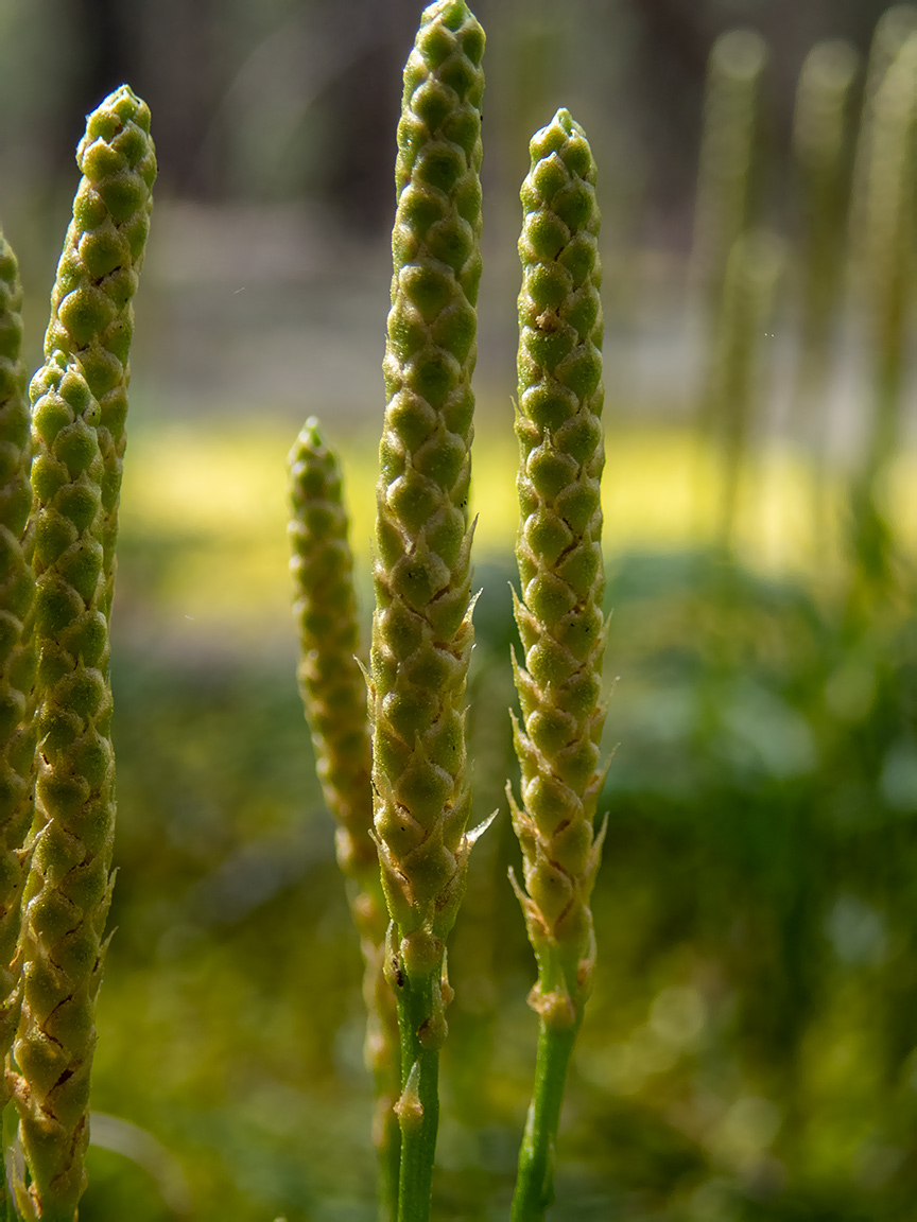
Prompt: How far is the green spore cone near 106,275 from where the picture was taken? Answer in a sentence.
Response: Relative to the camera, the green spore cone near 106,275 sits at a depth of 0.070 m.

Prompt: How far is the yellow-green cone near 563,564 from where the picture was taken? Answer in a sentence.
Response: Relative to the camera, the yellow-green cone near 563,564 sits at a depth of 0.070 m.

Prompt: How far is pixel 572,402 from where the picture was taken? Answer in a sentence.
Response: Relative to the camera, pixel 572,402 sits at a depth of 0.069 m.

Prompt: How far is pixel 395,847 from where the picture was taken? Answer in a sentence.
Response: Relative to the camera, pixel 395,847 sits at a depth of 0.070 m.

